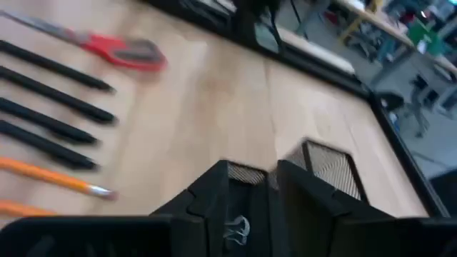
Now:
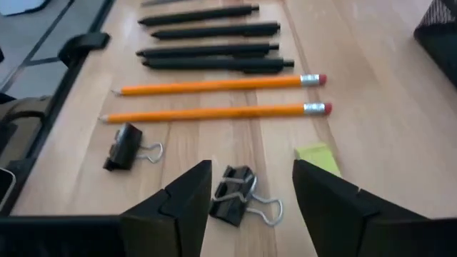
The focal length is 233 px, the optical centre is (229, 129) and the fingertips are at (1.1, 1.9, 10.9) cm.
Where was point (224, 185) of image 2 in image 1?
out of view
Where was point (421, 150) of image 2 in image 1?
out of view
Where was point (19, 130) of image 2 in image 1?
out of view
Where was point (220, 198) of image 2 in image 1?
out of view
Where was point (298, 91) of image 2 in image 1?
[84, 198]
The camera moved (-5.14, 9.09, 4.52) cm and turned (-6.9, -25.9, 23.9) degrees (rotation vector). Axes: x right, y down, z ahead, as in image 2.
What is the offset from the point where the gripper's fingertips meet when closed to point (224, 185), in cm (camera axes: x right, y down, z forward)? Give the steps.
In image 1: out of view, so can't triangulate
Depth by eye ≈ 14.1 cm
Right of the camera = (x − centre x) × depth ÷ focal length = (224 − 229) × 14.1 ÷ 233 = -0.3 cm
Down from the camera = (y − centre y) × depth ÷ focal length = (185 − 129) × 14.1 ÷ 233 = 3.4 cm
Offset = (right, down, depth) − fingertips = (-0.3, 3.4, 14.1) − (1.1, 1.9, 10.9) = (-1.4, 1.5, 3.2) cm
If I closed now, would that point be between the fingertips? no
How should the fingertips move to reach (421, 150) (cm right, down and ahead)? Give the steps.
In image 1: out of view, so can't triangulate
Depth by eye ≈ 14.3 cm
Right of the camera ≈ 12.0 cm
Down from the camera ≈ 1.3 cm
Offset = (right, down, depth) − fingertips = (12.0, 1.3, 14.3) − (1.1, 1.9, 10.9) = (10.9, -0.6, 3.4) cm
If I closed now, would that point be between the fingertips? no
